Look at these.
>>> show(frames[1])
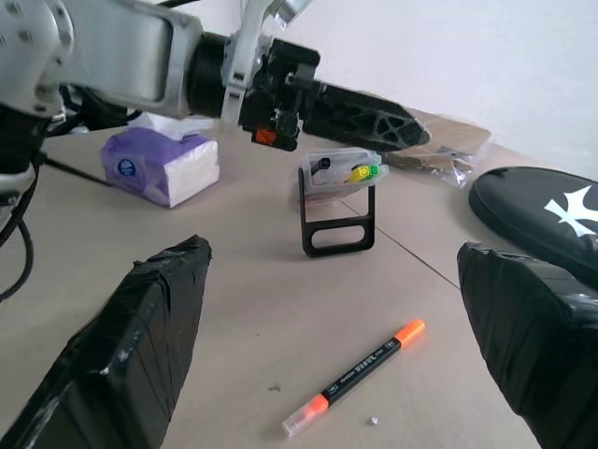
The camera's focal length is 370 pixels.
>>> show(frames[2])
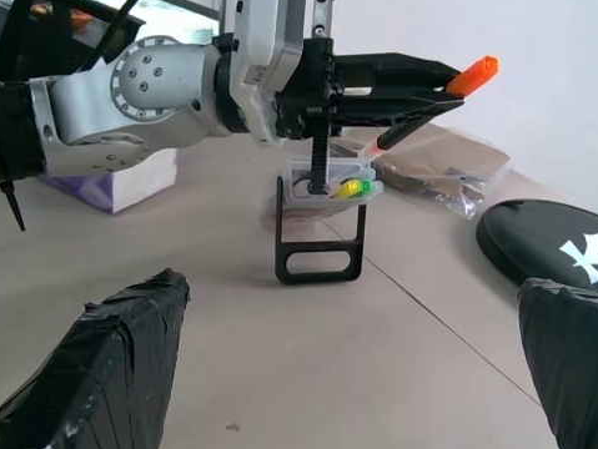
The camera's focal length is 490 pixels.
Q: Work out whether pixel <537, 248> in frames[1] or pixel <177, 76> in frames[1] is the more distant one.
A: Pixel <537, 248> in frames[1]
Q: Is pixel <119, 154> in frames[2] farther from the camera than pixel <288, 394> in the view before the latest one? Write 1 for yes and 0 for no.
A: 1
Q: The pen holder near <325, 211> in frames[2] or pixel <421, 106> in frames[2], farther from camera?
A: The pen holder near <325, 211> in frames[2]
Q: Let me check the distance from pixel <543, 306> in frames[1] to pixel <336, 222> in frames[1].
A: 290 millimetres
